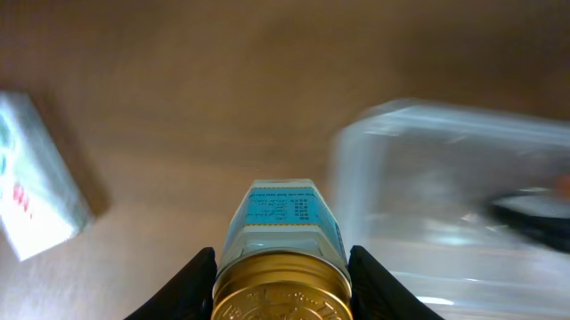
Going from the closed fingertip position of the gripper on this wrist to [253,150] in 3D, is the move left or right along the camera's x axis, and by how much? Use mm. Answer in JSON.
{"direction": "left", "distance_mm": 29}

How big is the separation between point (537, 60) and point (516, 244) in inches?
7.52

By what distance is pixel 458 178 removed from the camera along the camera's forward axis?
0.961 feet

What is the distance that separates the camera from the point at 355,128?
280 mm

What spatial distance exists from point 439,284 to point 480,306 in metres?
0.06

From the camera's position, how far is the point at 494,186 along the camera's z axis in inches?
11.70

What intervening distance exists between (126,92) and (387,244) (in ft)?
0.95

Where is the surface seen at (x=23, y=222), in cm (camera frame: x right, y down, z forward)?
(-22.8, 5.4, 25.0)

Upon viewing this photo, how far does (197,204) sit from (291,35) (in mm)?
181

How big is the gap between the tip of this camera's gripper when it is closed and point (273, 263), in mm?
14

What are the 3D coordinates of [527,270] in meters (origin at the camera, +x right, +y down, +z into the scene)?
(0.262, 0.119, 0.310)

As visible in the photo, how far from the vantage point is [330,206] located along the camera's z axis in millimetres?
285

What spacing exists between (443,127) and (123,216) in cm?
32.1

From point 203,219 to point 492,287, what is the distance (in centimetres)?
31.4

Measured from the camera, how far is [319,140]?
0.28 metres

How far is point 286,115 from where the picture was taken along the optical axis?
27.3 cm

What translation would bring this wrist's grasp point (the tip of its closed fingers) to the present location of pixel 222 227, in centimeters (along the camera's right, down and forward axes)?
(-6.0, 3.0, 18.2)

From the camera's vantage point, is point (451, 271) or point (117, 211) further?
point (451, 271)

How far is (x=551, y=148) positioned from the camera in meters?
0.30

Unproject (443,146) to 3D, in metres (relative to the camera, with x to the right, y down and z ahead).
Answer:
(0.158, -0.015, 0.288)

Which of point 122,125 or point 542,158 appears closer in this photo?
point 122,125

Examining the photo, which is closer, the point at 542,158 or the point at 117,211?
the point at 117,211

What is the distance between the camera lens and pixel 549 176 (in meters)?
0.30

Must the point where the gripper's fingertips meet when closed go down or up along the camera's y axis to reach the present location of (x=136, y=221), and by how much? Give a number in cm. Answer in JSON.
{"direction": "down", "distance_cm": 2.4}

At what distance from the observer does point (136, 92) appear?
260 mm
